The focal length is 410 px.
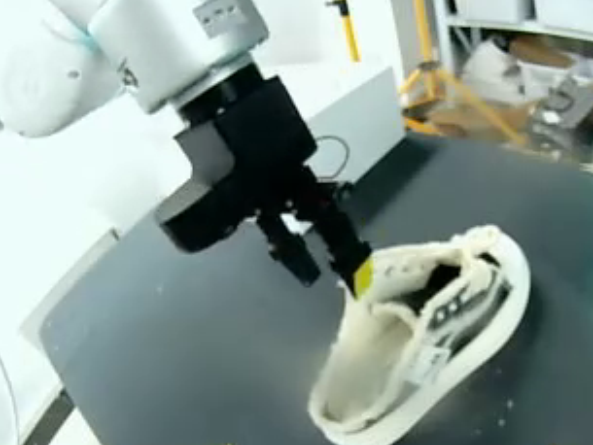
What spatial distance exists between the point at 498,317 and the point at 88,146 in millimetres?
1536

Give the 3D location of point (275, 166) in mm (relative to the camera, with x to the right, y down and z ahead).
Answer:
(-14, -36, 260)

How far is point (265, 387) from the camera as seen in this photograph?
389mm

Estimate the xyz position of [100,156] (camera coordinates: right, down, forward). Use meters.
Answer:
(-0.771, -0.288, 1.468)

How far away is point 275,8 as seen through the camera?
190.5cm

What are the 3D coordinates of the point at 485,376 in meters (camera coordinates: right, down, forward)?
(0.165, 0.133, 0.315)

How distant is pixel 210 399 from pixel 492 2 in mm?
2278

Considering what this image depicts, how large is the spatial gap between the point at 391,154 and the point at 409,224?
194 millimetres

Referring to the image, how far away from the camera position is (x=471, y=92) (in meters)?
2.367

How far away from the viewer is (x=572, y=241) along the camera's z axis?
40.2 centimetres

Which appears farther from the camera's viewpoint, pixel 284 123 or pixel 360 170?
pixel 360 170

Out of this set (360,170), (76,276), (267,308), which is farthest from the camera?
(76,276)

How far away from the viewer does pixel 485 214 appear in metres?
0.484

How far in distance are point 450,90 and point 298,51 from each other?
0.969 metres

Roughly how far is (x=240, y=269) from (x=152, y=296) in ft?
0.492

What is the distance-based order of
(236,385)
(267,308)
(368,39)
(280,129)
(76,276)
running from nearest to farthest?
(280,129) → (236,385) → (267,308) → (76,276) → (368,39)

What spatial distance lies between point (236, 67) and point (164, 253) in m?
0.480

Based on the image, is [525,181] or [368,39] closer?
[525,181]

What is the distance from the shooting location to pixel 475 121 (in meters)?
2.138

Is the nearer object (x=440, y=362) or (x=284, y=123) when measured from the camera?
(x=284, y=123)

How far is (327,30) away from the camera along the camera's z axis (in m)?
2.172

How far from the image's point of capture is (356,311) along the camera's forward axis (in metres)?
0.337

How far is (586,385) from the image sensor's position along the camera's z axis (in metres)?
0.268
